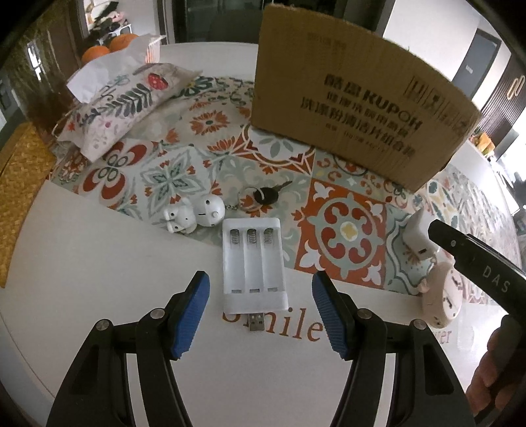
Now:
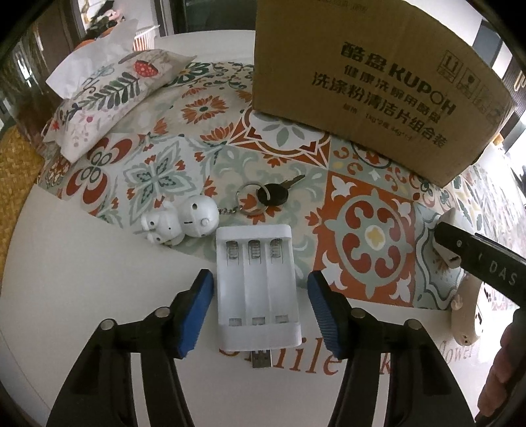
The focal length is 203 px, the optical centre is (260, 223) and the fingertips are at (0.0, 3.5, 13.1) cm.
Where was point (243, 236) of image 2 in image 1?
[243, 226]
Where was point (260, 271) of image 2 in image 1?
[256, 254]
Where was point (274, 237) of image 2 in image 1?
[267, 227]
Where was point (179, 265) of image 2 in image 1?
[190, 251]
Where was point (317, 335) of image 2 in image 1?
[301, 307]
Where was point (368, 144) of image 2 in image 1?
[347, 155]
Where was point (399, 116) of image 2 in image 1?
[372, 132]
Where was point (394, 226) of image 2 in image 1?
[366, 223]
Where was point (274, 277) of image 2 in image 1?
[267, 258]
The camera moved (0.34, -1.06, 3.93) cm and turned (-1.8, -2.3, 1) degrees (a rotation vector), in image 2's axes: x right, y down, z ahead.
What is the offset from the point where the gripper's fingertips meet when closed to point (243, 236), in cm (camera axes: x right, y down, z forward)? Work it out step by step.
In image 1: (243, 226)
Lens distortion: small
Without the rotation = (243, 226) rotated by (1.8, 2.3, -1) degrees = (251, 220)
Disparity in y = 220 - 236 = -16 px
Pixels from centre = 220 - 223 = -3 px
Depth = (focal length * move down - pixels from centre * move ahead) / disparity = (203 * (-1.06) - (-3) * 3.93) / (-16) = (-215.18 - (-11.79)) / (-16) = -203.39 / (-16) = 12.7 cm
Right of the camera = (x - centre x) * depth / focal length = (243 - 260) * 12.7 / 203 = -1.1 cm
Down from the camera = (y - centre y) * depth / focal length = (236 - 223) * 12.7 / 203 = 0.8 cm
Offset = (right, down, depth) - fingertips = (-1.1, 0.8, 12.7) - (0.0, 3.5, 13.1) = (-1.1, -2.7, -0.4) cm
Between the fingers? no
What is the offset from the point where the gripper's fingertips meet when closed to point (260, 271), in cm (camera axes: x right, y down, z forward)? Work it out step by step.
In image 1: (256, 254)
Lens distortion: small
Without the rotation = (256, 254) rotated by (1.8, 2.3, -1) degrees = (265, 247)
Disparity in y = 247 - 271 = -24 px
Pixels from centre = 247 - 223 = 24 px
Depth = (focal length * move down - pixels from centre * move ahead) / disparity = (203 * (-1.06) - 24 * 3.93) / (-24) = (-215.18 - 94.32) / (-24) = -309.5 / (-24) = 12.9 cm
Right of the camera = (x - centre x) * depth / focal length = (260 - 260) * 12.9 / 203 = 0.0 cm
Down from the camera = (y - centre y) * depth / focal length = (271 - 223) * 12.9 / 203 = 3.1 cm
Offset = (right, down, depth) - fingertips = (0.0, 3.1, 12.9) - (0.0, 3.5, 13.1) = (0.0, -0.4, -0.2) cm
Between the fingers? yes
